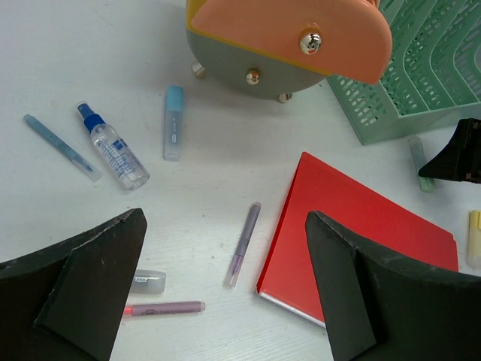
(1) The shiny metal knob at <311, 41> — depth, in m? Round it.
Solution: About 0.27 metres.
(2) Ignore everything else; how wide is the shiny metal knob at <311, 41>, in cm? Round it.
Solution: Maybe 2 centimetres.
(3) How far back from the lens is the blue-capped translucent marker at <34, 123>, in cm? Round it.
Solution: It's 36 centimetres away.
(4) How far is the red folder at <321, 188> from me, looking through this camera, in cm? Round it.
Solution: Maybe 47 centimetres.
